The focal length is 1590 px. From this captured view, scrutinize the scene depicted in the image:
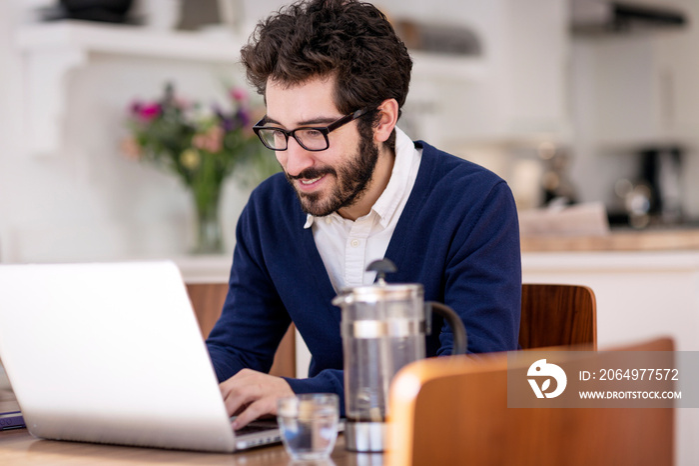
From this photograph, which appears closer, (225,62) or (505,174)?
(225,62)

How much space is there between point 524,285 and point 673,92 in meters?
8.97

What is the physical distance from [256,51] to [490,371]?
1.17 metres

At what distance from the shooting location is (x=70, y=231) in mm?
5146

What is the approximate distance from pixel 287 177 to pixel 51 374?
2.62ft

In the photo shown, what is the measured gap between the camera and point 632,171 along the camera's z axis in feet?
38.5

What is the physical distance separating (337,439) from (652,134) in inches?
375

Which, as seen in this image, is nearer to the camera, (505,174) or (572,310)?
(572,310)

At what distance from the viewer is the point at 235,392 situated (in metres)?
1.86

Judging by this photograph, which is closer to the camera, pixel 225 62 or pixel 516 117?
pixel 225 62

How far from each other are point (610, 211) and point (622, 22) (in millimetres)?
2017

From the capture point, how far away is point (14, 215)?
4.93 metres

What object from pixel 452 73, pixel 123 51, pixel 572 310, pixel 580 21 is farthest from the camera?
pixel 580 21

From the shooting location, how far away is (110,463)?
5.19 feet

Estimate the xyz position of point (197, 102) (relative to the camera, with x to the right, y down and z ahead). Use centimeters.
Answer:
(-53, -46, 557)

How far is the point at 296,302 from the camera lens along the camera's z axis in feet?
8.07

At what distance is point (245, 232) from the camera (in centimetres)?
266

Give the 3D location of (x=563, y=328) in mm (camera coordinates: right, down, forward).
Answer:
(310, 138, 2299)

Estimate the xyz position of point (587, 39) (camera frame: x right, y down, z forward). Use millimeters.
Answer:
(1686, -1368, 11262)

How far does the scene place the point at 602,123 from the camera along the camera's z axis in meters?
11.3

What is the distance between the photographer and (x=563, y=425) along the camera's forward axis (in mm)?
1408

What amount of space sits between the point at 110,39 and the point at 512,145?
483cm

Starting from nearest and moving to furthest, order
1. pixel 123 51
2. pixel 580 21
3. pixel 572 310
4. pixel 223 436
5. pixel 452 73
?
1. pixel 223 436
2. pixel 572 310
3. pixel 123 51
4. pixel 452 73
5. pixel 580 21
